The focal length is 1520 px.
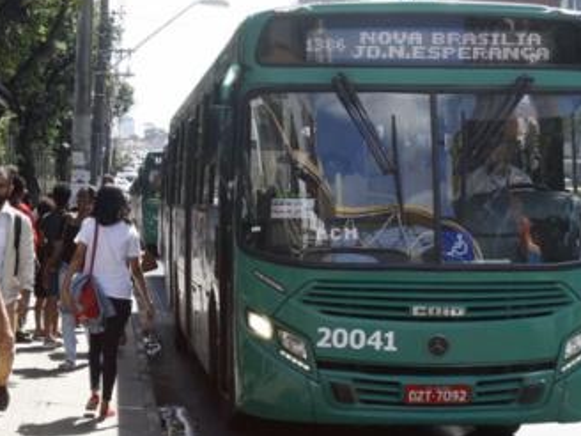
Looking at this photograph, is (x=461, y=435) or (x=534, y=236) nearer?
(x=534, y=236)

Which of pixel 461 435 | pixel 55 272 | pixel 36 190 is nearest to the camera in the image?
pixel 461 435

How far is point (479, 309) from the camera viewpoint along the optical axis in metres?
9.51

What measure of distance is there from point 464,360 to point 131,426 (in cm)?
297

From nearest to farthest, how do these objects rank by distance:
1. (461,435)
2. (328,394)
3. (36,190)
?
(328,394), (461,435), (36,190)

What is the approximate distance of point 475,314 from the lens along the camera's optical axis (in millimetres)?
9500

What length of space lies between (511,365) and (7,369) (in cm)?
367

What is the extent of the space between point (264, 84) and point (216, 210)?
5.41 ft

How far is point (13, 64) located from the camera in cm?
2420

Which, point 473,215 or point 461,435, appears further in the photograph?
point 461,435

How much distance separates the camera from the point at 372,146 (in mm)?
9659

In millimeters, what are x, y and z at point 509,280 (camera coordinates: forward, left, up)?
(9548, -1342, -389)

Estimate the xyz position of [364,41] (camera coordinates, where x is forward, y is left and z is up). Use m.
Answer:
(9.89, -0.47, 1.13)

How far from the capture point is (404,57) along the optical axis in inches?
388

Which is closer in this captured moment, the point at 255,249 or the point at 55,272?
the point at 255,249

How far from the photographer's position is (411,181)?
960 cm

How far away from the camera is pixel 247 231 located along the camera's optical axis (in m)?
9.84

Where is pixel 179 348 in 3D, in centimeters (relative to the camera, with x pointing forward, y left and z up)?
(1836, 134, -158)

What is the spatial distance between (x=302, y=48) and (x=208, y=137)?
213cm

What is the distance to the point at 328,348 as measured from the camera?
9.44 meters

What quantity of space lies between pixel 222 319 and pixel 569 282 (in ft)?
8.26

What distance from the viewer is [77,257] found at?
11612 mm

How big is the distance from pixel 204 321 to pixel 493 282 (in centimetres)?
367
